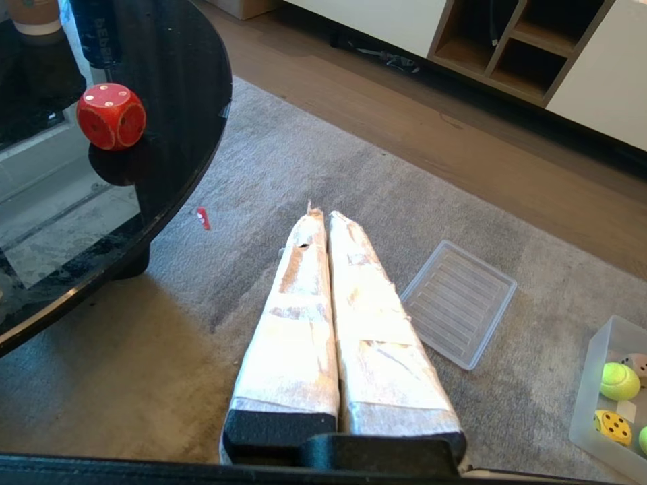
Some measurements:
Estimate the depth separation of the spot at pixel x=480, y=56 relative to the spot at pixel x=527, y=391. (Unit: metres) Answer: by 0.567 m
How far off is the spot at pixel x=134, y=308 from whoever took this picture (metres)? Answer: The depth is 0.787 m.
Is the spot at pixel x=115, y=218 at a shallower depth than the spot at pixel x=337, y=151? True or false? Answer: true
which one is more distant the spot at pixel x=122, y=97 or the spot at pixel x=379, y=43 Answer: The spot at pixel x=379, y=43 lies farther out.
Roughly how far is the spot at pixel x=527, y=391 from the spot at pixel x=115, y=218 in the actual scene (metres)? Answer: Around 0.780 m, point to point.
The spot at pixel x=122, y=97 to the spot at pixel x=337, y=151, how far (metres)? Answer: Looks like 0.839 m.
Calculate the distance from the spot at pixel x=379, y=43 to the spot at pixel x=480, y=56. (Unit: metres) Answer: That's roughly 0.371 m.
